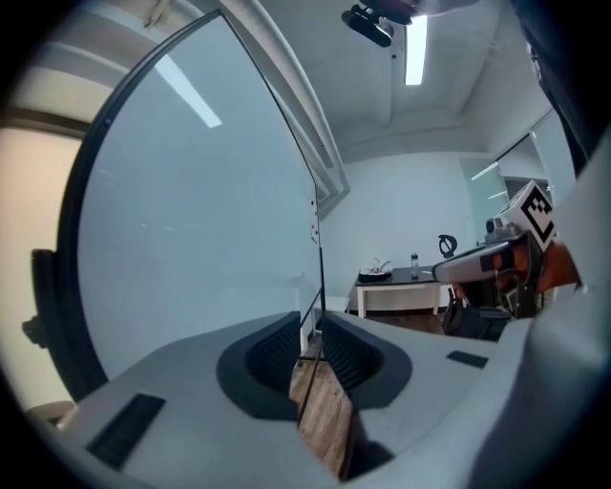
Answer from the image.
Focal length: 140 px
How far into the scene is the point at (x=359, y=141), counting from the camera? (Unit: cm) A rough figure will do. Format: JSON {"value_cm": 211}
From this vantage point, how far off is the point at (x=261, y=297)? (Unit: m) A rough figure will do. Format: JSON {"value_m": 0.31}
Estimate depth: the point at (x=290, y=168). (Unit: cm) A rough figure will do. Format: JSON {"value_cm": 57}
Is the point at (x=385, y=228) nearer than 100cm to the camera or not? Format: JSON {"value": false}
